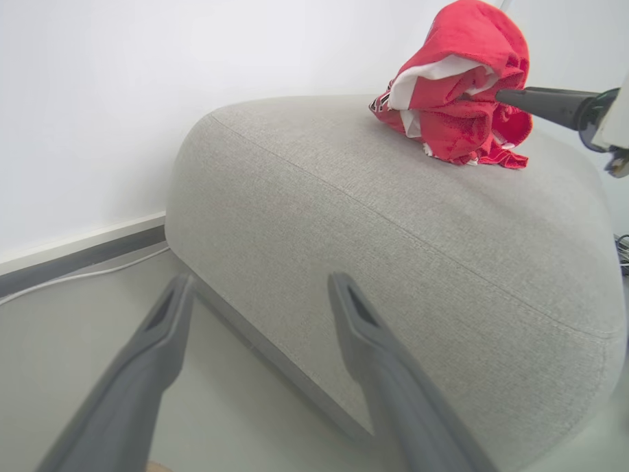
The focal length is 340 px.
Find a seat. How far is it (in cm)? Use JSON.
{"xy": [377, 222], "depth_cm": 32.8}
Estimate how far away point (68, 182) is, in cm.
52.6
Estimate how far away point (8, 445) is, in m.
0.380
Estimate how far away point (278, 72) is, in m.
0.698
